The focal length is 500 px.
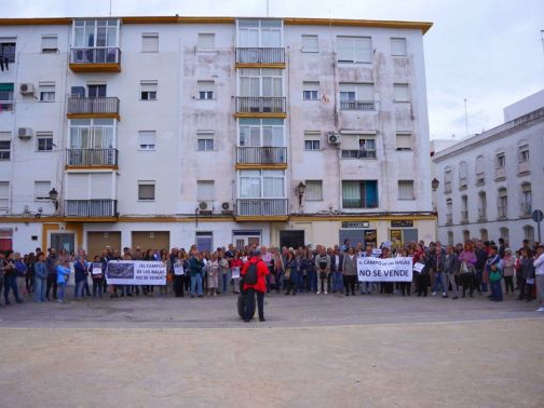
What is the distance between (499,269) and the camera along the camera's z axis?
17.1 metres

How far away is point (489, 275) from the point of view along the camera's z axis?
56.7 ft

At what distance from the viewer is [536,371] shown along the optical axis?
739cm

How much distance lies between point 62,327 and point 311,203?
827 inches

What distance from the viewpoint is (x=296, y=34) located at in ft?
106

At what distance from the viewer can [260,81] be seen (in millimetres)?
31202

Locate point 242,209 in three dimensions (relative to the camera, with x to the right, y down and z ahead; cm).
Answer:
(-178, 36, 2968)

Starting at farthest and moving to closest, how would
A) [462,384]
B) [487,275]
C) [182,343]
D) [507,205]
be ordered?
[507,205] > [487,275] > [182,343] > [462,384]

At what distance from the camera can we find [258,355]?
8.47 meters

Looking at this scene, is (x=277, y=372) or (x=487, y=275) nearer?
(x=277, y=372)

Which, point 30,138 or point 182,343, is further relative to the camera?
point 30,138

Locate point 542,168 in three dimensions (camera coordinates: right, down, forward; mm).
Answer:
(18757, -2436, 35498)

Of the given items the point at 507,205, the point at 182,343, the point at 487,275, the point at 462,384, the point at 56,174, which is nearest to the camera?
the point at 462,384

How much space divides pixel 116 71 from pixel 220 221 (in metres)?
11.5

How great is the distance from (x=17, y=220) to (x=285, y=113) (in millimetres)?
17526

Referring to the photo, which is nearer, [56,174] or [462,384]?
[462,384]

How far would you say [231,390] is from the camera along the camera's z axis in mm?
6432

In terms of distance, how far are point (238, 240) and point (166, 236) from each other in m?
4.34

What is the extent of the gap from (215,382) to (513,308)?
11.6 metres

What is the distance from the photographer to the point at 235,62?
3123cm

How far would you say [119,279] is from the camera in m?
19.5

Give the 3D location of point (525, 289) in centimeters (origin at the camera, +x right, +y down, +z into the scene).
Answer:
(857, 291, 1731)

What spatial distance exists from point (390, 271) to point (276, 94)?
15737mm
